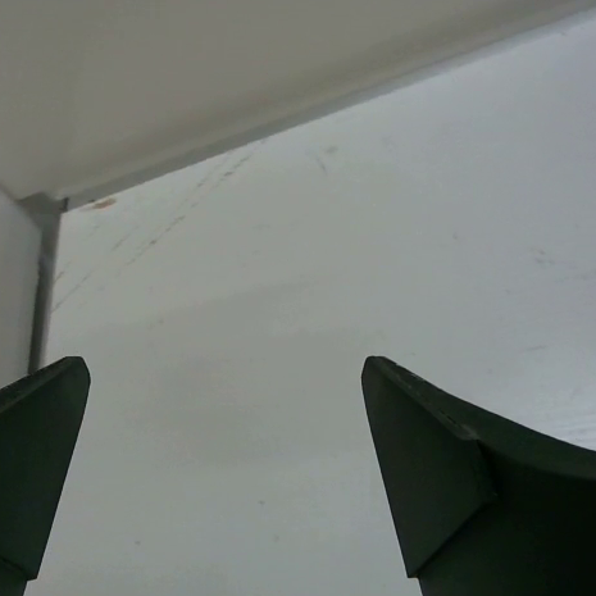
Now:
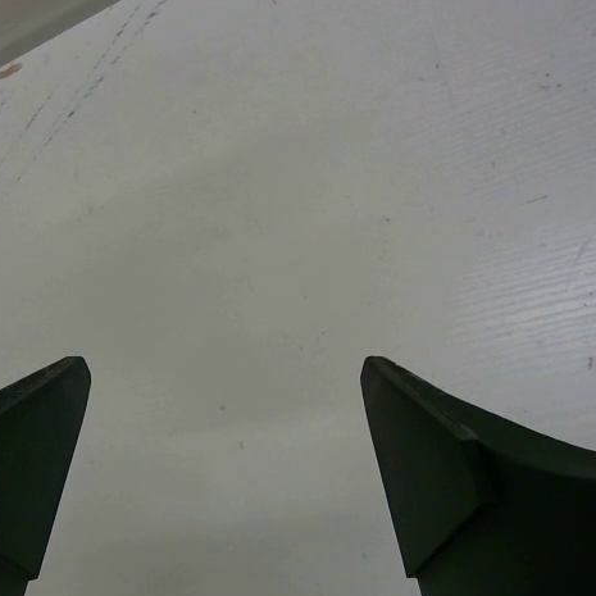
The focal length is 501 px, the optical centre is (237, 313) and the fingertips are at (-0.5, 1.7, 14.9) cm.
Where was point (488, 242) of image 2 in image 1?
[497, 380]
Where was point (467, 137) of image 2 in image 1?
[480, 294]
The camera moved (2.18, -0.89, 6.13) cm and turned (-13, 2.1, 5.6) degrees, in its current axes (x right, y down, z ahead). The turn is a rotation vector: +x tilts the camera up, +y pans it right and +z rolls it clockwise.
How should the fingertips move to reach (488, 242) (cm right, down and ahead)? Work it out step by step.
In image 1: (497, 380)
Lens distortion: small
Without the rotation = (497, 380) rotated by (13, -2.1, -5.6) degrees = (474, 241)
Parallax in x = 474 - 488 = -14 px
Pixels from centre = 474 - 237 = 237 px
Depth = (focal length * move right - pixels from centre * move ahead) / parallax = (501 * 2.18 - 237 * 6.13) / (-14) = (1092.18 - 1452.81) / (-14) = -360.63 / (-14) = 25.8 cm
Right of the camera = (x - centre x) * depth / focal length = (488 - 237) * 25.8 / 501 = 12.9 cm
Down from the camera = (y - centre y) * depth / focal length = (242 - 313) * 25.8 / 501 = -3.7 cm
From the fingertips = (right, down, depth) - fingertips = (12.9, -3.7, 25.8) - (-0.5, 1.7, 14.9) = (13.4, -5.4, 10.9) cm
Would closing now pinch that exact spot? no
